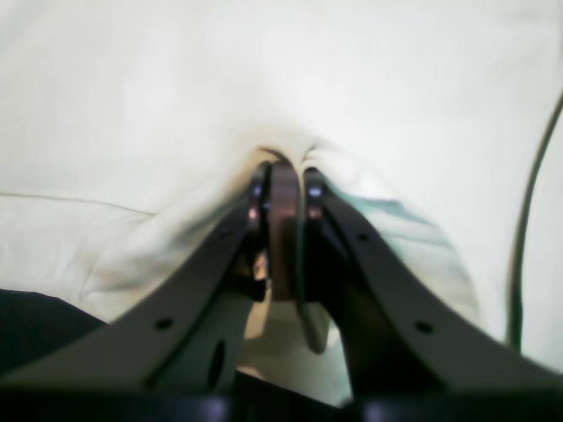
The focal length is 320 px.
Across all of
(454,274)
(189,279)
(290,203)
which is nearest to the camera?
(189,279)

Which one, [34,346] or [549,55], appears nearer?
[549,55]

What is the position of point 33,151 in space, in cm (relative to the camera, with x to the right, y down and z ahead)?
(-15.8, -3.8, 20.9)

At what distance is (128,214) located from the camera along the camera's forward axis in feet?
0.647

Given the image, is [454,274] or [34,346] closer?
[454,274]

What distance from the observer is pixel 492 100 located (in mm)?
159

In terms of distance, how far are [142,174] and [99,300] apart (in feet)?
0.256

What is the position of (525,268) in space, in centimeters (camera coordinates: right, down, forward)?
(12.5, 2.9, 15.9)

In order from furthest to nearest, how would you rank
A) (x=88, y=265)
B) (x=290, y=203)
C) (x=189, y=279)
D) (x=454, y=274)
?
1. (x=88, y=265)
2. (x=454, y=274)
3. (x=290, y=203)
4. (x=189, y=279)

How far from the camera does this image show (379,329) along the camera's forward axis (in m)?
0.064

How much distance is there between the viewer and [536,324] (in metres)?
0.159

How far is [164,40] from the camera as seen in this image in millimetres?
189

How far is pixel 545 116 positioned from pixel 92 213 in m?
0.258

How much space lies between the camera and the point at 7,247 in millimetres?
215

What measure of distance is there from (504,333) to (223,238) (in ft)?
0.520

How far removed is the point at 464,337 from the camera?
0.179 feet

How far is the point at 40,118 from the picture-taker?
20.6 cm

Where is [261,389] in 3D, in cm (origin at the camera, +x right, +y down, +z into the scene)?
(-1.0, 9.3, 16.7)

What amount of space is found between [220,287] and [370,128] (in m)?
0.133

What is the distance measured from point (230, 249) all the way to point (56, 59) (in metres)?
0.205

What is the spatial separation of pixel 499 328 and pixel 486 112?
0.360 feet

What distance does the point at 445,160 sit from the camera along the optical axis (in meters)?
0.164

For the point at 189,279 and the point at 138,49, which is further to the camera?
the point at 138,49
